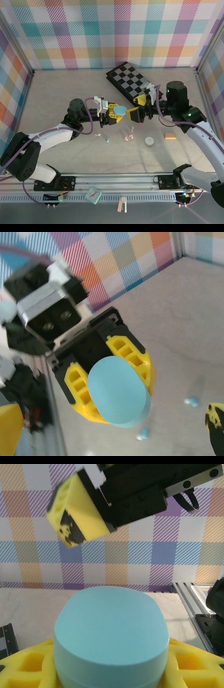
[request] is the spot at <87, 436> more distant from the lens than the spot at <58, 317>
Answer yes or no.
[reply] yes
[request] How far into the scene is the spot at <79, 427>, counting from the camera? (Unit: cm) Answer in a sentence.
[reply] Looking through the camera, the spot at <79, 427> is about 44.7 centimetres away.
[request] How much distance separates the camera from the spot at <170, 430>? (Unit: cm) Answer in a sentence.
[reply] From the viewpoint of this photo, the spot at <170, 430> is 36.5 centimetres away.
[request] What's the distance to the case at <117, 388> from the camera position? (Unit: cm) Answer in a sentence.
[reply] The camera is separated from the case at <117, 388> by 13.9 centimetres.
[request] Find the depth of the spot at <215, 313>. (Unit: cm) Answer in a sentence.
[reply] The distance between the lens and the spot at <215, 313> is 52.0 centimetres.
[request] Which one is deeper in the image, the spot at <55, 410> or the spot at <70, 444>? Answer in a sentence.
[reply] In this photo, of the spot at <70, 444> and the spot at <55, 410>, the more distant one is the spot at <55, 410>.
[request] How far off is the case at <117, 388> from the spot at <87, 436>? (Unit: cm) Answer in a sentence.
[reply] Between the spot at <87, 436> and the case at <117, 388>, the distance is 34.3 centimetres.
